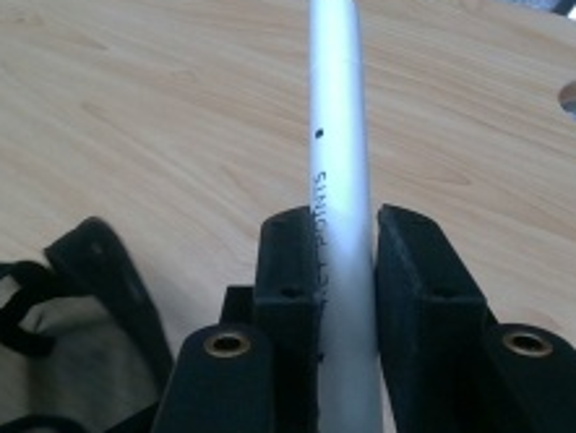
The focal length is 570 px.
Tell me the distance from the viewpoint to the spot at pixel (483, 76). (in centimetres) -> 36 cm.
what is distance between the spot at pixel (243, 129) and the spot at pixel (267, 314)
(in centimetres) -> The distance is about 28 cm.
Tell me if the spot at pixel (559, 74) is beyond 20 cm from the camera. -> yes
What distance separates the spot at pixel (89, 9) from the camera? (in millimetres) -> 454 mm.
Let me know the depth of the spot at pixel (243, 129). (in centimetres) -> Roughly 35 cm.
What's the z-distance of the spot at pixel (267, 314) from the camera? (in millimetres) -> About 75 mm.
